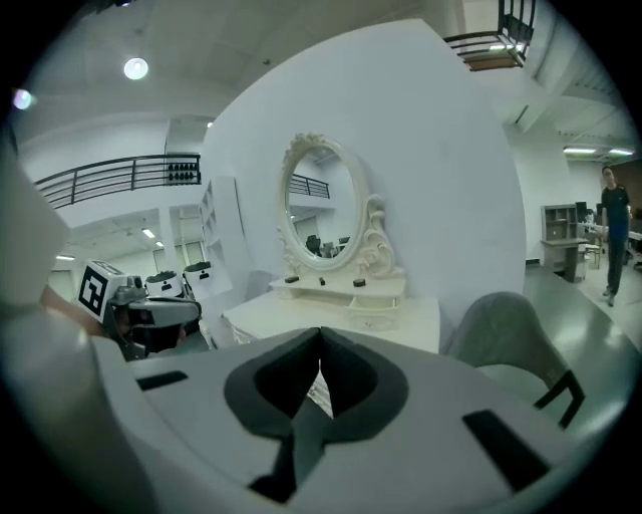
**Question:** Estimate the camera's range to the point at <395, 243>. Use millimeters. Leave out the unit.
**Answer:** 546

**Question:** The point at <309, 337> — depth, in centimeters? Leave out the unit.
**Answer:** 9.1

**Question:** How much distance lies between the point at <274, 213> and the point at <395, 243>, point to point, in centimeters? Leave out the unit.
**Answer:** 79.4

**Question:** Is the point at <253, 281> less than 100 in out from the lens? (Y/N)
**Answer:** Y

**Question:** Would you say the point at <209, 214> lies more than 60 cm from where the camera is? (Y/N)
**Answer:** Y

